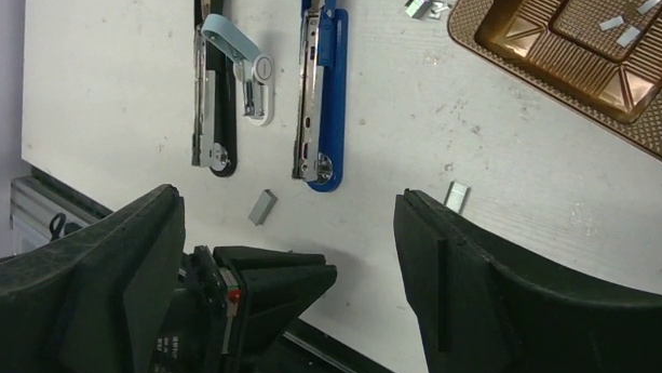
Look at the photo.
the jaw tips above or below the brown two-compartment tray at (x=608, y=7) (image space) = below
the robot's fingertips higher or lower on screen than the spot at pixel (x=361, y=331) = higher
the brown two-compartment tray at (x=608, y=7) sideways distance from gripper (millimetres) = right by 188
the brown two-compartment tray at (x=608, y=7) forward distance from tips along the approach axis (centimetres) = 15.3
